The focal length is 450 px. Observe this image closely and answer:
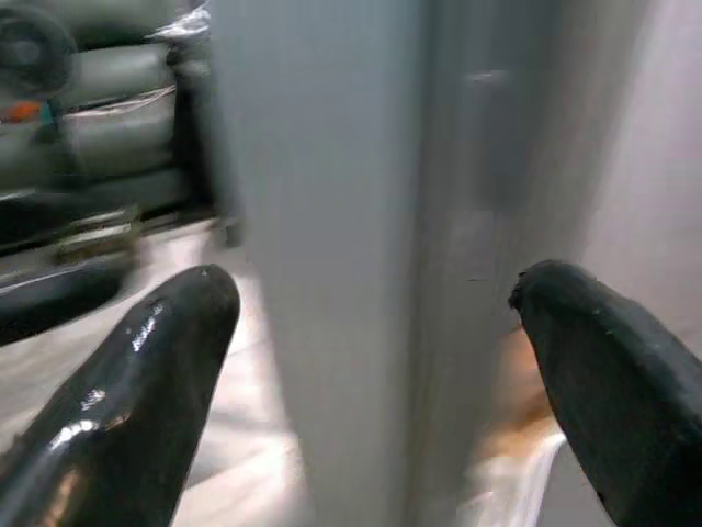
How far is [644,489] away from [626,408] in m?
0.011

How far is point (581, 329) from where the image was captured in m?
0.077

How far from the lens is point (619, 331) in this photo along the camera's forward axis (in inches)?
2.75

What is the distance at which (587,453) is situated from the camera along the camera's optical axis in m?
0.079

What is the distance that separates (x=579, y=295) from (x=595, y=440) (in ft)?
0.082

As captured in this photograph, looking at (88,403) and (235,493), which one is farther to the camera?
(235,493)

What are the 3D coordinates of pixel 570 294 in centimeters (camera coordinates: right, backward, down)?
(4.1, -8.2, 0.7)

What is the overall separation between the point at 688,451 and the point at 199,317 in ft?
0.250

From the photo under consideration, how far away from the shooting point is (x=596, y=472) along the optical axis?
76mm

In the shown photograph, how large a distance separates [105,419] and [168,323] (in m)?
0.017

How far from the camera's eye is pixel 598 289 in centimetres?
8.0

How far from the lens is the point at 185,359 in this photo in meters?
0.073

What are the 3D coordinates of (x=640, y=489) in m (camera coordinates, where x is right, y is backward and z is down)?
(0.043, -0.065, 0.034)

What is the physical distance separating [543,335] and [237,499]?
3.059ft

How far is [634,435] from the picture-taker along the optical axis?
0.066 m

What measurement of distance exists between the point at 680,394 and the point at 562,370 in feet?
0.084

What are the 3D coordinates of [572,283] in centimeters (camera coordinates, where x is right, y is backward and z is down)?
(4.3, -8.4, 0.5)

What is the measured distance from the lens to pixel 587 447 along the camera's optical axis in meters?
0.078

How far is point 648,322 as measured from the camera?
0.234ft
